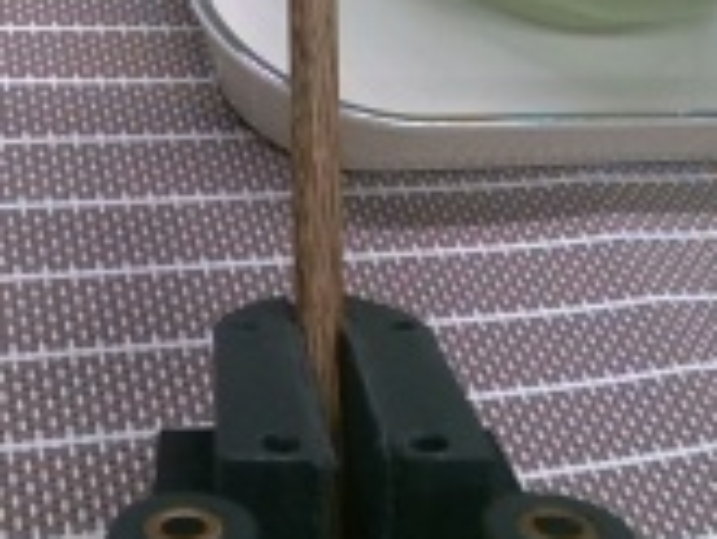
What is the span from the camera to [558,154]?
0.163m

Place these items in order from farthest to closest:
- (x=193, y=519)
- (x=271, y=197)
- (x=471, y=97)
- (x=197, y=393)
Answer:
(x=471, y=97) > (x=271, y=197) > (x=197, y=393) > (x=193, y=519)

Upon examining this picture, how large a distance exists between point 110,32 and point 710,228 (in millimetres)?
109

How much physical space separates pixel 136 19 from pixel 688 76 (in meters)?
0.107

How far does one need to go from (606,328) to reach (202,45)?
0.268 ft

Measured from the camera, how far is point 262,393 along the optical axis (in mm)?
85

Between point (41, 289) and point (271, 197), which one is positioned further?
point (271, 197)

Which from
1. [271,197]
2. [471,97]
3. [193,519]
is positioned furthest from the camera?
[471,97]

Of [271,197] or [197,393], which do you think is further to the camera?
[271,197]

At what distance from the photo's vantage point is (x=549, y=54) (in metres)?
0.186

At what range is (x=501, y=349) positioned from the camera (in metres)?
0.144

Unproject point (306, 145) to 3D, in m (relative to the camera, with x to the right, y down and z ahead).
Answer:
(-0.006, -0.013, 0.102)

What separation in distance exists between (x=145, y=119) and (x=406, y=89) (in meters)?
0.046

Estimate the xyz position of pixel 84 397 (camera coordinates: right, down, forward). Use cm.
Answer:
(-3.6, 1.7, 11.9)

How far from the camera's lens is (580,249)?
16.2 cm

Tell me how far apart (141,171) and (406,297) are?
0.045 metres

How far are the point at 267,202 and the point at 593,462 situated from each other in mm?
61

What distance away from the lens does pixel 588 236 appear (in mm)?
164

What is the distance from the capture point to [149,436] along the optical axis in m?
0.118

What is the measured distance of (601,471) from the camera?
0.451 feet

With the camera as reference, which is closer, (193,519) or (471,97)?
(193,519)

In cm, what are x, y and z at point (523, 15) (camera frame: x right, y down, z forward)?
(3.0, -4.8, 18.7)

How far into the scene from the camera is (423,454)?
0.076 m
